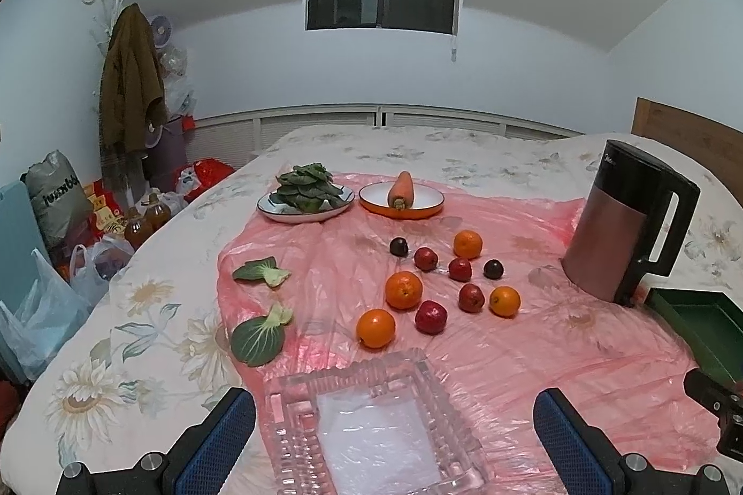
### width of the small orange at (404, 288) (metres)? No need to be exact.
0.04 m

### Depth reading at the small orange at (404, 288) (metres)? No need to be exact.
0.38 m

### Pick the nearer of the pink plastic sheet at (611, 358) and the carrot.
the pink plastic sheet

